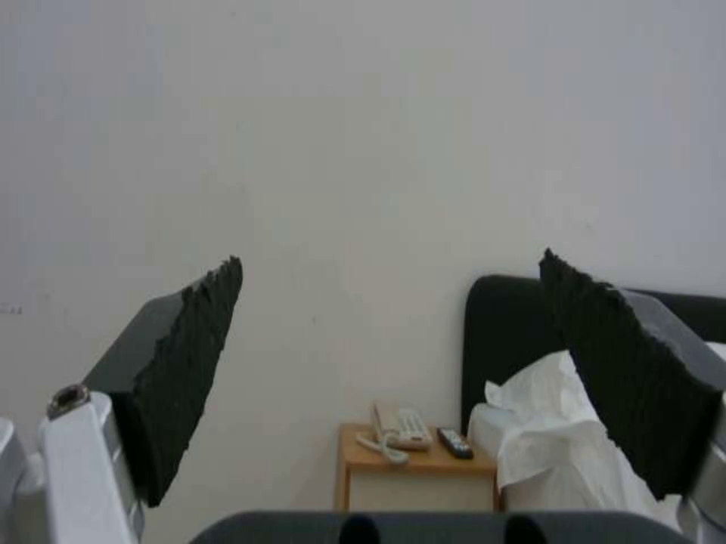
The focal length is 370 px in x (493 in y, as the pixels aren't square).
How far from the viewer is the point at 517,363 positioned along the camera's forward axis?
1192 mm

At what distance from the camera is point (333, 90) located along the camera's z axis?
1.177m

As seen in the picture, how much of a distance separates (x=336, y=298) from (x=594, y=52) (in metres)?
1.068

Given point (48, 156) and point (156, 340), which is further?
point (48, 156)

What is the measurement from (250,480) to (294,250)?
0.557 metres

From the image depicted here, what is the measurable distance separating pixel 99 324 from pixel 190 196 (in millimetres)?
405

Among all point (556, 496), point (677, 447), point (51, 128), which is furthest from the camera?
point (51, 128)

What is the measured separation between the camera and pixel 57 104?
3.642 feet

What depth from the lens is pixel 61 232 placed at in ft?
3.695

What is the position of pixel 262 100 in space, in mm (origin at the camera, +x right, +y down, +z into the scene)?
(-320, -410, 1160)

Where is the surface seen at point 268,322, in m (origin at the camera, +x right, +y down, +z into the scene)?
(-0.307, 0.116, 1.177)

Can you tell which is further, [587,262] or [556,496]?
[587,262]

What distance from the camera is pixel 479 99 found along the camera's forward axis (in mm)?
1214

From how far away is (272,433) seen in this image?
1164 mm

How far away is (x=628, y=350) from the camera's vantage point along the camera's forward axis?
0.090m

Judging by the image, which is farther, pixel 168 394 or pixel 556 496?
pixel 556 496

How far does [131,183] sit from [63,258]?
0.269 meters

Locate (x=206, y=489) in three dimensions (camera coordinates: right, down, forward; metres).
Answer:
(-0.485, 0.500, 1.130)

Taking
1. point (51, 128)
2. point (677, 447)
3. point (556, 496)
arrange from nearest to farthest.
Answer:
1. point (677, 447)
2. point (556, 496)
3. point (51, 128)

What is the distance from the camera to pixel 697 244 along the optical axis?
1.279m

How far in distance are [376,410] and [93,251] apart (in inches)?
37.24

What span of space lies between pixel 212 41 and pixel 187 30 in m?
0.078

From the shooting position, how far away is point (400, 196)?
120.7cm
